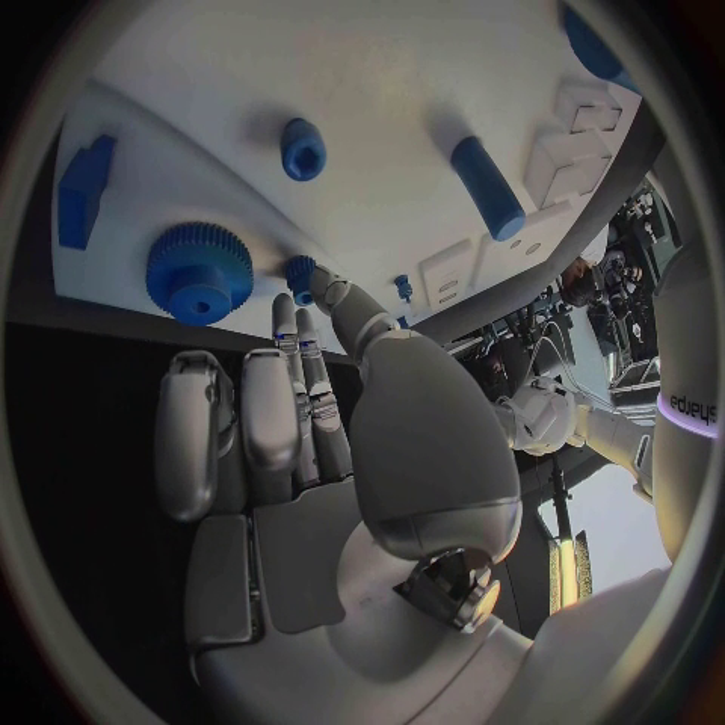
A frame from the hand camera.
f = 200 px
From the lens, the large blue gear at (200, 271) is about 76mm away.
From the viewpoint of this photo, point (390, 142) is 61mm away.
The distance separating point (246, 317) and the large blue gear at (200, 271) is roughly 83mm.
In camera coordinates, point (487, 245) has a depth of 157mm.
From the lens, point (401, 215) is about 105mm away.
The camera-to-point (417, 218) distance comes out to 112mm.
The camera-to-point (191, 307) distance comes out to 84mm.
